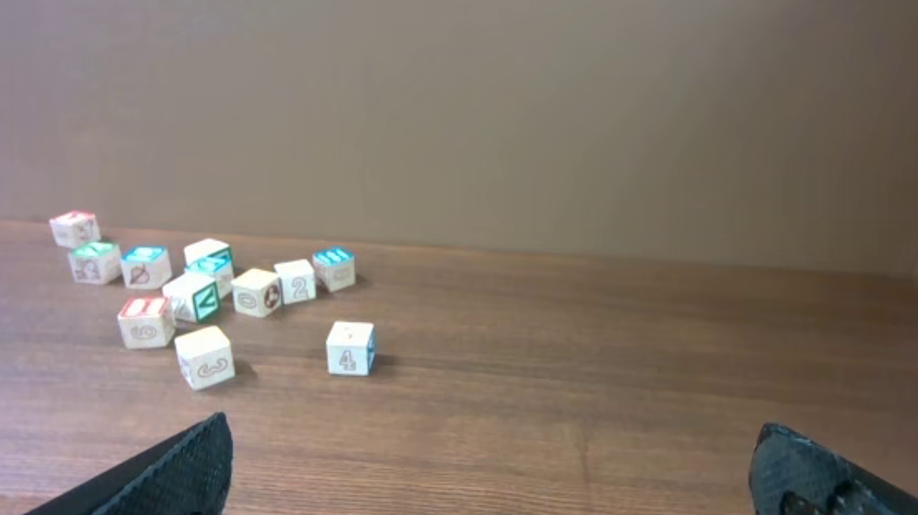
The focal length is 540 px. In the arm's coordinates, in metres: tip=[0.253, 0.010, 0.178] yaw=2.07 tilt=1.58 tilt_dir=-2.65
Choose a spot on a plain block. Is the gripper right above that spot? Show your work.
Plain block: at (295, 271)
Spot straight below the gripper: below the picture
Error right in the picture ≈ -0.171 m
Error up in the picture ≈ 0.371 m
Picture right, in the arm's axes = (cos(yaw), sin(yaw)) = (cos(2.07), sin(2.07)) = (-0.479, 0.878)
Picture up, in the arm's axes = (-sin(yaw), cos(yaw)) = (-0.878, -0.479)
Move = error right * picture right + error up * picture up = -0.171 * (-0.479, 0.878) + 0.371 * (-0.878, -0.479) = (-0.244, -0.328) m
New position = tip + move = (0.253, 0.010) + (-0.244, -0.328) = (0.009, -0.318) m
Distance to move = sqrt((-0.244)^2 + (-0.328)^2) = 0.409 m
Lined up (within 0.02 m)? 0.409 >= 0.02, so no
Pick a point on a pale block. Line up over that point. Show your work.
Pale block: at (203, 346)
Spot straight below the gripper: below the picture
Error right in the picture ≈ -0.195 m
Error up in the picture ≈ 0.248 m
Picture right, in the arm's axes = (cos(yaw), sin(yaw)) = (cos(2.07), sin(2.07)) = (-0.479, 0.878)
Picture up, in the arm's axes = (-sin(yaw), cos(yaw)) = (-0.878, -0.479)
Move = error right * picture right + error up * picture up = -0.195 * (-0.479, 0.878) + 0.248 * (-0.878, -0.479) = (-0.124, -0.290) m
New position = tip + move = (0.253, 0.010) + (-0.124, -0.290) = (0.129, -0.280) m
Distance to move = sqrt((-0.124)^2 + (-0.290)^2) = 0.315 m
Lined up before the move (within 0.02 m)? 0.315 >= 0.02, so no
